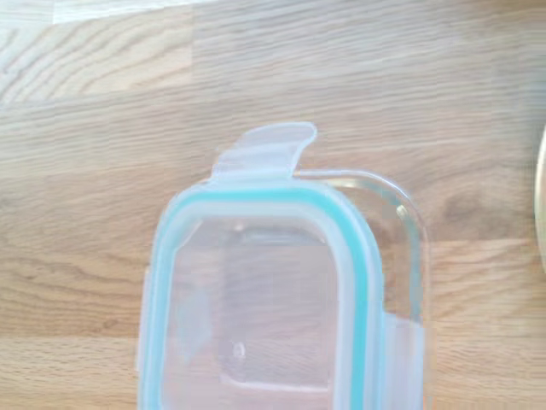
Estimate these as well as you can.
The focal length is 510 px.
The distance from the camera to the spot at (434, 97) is 27.8 cm.
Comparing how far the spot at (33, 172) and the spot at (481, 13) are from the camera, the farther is the spot at (33, 172).
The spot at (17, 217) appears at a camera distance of 33.1 cm.
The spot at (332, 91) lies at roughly 29.2 cm from the camera.
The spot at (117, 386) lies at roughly 30.3 cm from the camera.
